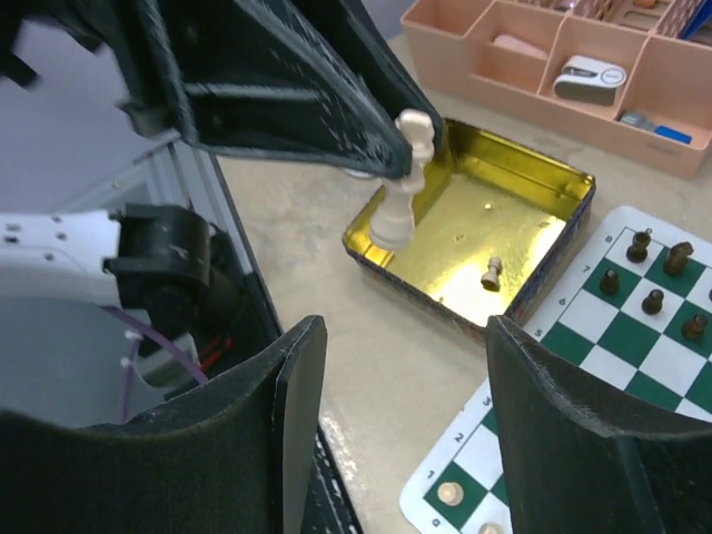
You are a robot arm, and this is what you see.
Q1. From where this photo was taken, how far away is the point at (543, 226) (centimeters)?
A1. 43.9 cm

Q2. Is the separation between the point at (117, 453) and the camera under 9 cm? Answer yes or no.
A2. Yes

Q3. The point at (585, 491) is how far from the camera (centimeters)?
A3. 6.2 cm

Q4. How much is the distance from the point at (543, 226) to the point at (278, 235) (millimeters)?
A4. 284 mm

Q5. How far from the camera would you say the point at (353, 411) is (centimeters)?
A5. 42.9 cm

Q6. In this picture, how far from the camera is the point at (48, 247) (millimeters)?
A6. 370 mm

